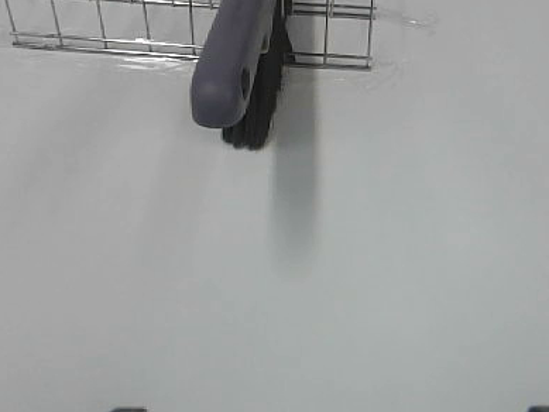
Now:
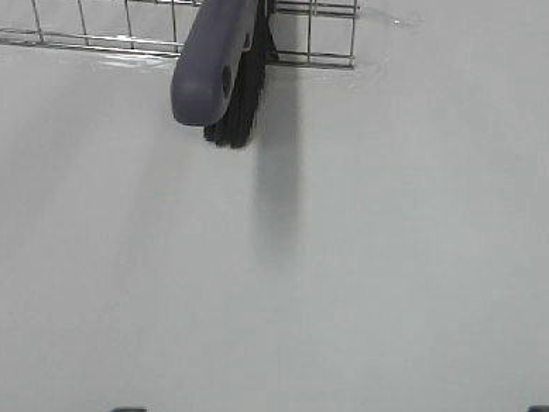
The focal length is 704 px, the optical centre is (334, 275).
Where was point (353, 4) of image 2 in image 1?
[370, 5]
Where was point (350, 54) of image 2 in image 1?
[367, 55]
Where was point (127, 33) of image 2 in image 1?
[146, 36]
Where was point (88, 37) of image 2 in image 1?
[107, 40]
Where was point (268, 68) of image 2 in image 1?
[285, 70]
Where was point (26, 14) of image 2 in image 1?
[46, 18]
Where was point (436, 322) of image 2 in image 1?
[455, 323]
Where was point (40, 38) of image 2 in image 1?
[59, 42]
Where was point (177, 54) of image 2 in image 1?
[195, 56]
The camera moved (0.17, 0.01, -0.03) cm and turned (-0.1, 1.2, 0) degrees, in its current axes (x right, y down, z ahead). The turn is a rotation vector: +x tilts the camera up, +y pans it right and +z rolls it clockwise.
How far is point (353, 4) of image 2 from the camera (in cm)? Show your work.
Same point in image 1: (370, 5)
Lens distortion: small
With the camera's turn undone = (370, 5) rotated by (0.1, -1.2, 0) degrees = (355, 4)
Shift in x = 355 − 353 = 2 px, too small to triangulate
Depth by eye ≈ 65.8 cm
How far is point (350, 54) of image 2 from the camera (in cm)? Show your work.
Same point in image 1: (367, 55)
Lens distortion: small
With the camera's turn undone = (367, 55) rotated by (0.1, -1.2, 0) degrees = (352, 54)
Shift in x = 352 − 350 = 2 px, too small to triangulate
Depth by eye ≈ 60.8 cm
